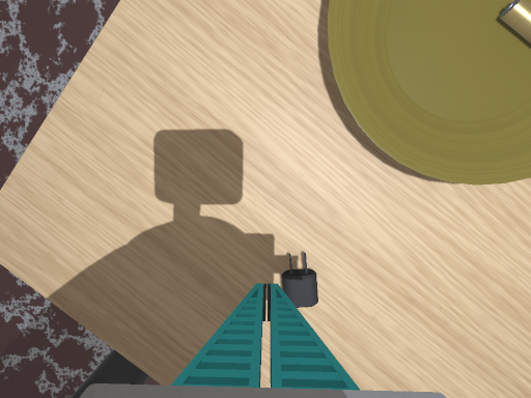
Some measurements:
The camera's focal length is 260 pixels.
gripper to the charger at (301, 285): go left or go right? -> right
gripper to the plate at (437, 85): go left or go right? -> right
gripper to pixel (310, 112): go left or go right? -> right
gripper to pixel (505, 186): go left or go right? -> right
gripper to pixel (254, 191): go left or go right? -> left
